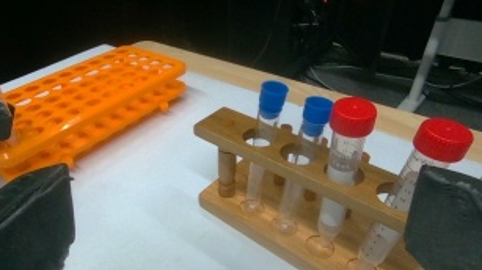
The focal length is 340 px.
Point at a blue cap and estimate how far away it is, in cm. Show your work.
Pixel: (273, 90)
Opposite edges: (266, 118), (276, 82)
Span in pixels = sqrt((276 - 266)**2 + (118 - 82)**2) = 37 px
Real span ~ 2.2 cm
Depth = focal length * real span / span in pixels = 340 * 2.2 / 37 = 20.2 cm
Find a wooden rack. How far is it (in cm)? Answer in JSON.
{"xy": [225, 129], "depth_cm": 23.9}
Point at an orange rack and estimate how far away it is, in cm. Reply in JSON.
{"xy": [85, 102], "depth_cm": 36.2}
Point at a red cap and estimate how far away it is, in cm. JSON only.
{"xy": [443, 138], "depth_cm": 14.5}
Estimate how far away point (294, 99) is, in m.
0.478
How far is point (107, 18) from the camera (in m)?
1.402
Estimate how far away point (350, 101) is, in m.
0.168
